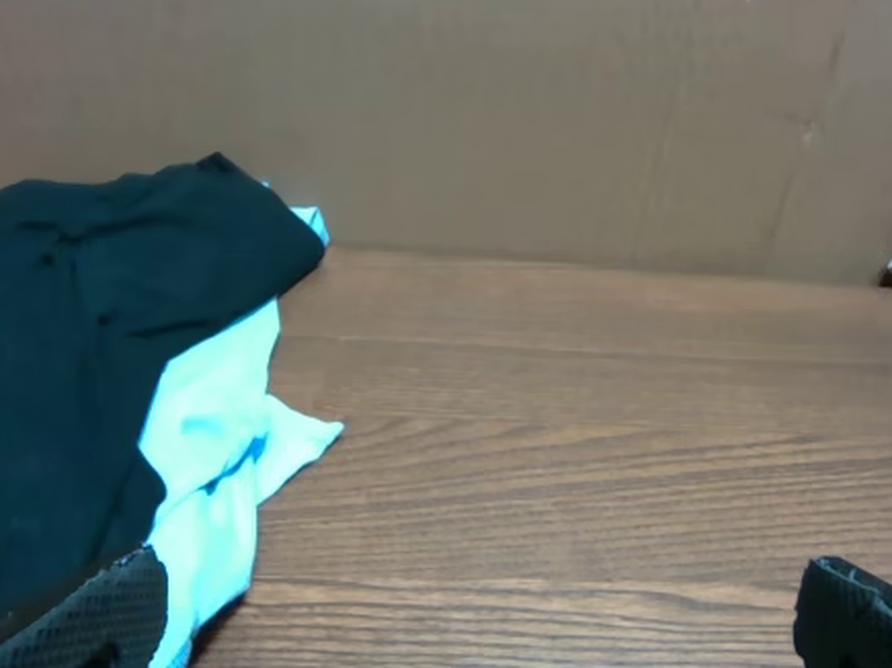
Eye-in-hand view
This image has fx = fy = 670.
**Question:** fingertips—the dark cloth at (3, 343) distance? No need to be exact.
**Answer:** Distance is 36 centimetres.

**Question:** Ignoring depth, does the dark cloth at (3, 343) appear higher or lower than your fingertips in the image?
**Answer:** In the image, the dark cloth at (3, 343) appears higher than the fingertips.

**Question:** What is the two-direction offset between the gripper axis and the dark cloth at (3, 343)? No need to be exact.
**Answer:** It's 26 centimetres left and 8 centimetres down in the gripper's frame.

